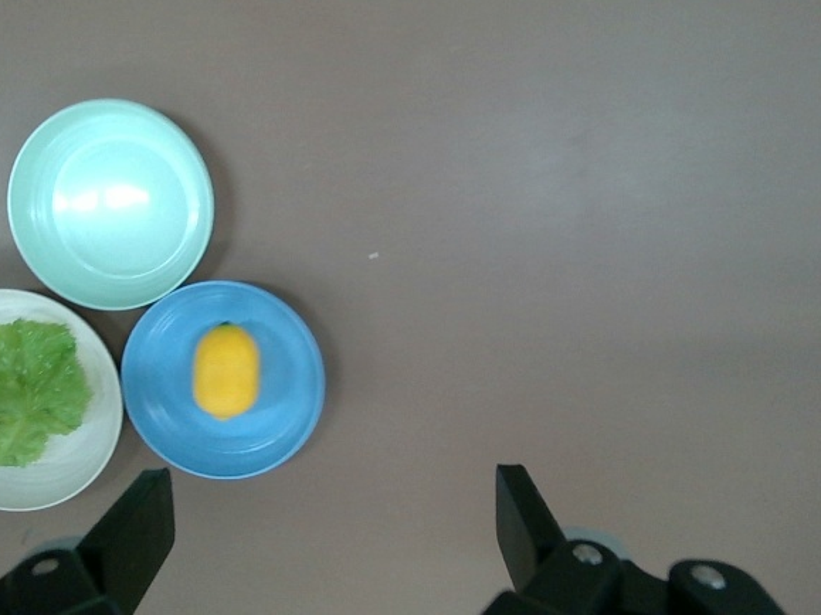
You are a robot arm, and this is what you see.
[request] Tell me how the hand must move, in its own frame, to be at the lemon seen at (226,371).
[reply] left 11.6 cm, down 6.3 cm, forward 32.4 cm
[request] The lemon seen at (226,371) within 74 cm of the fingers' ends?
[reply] yes
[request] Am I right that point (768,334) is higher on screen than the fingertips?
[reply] yes
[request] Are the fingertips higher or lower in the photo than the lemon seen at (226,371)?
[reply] lower
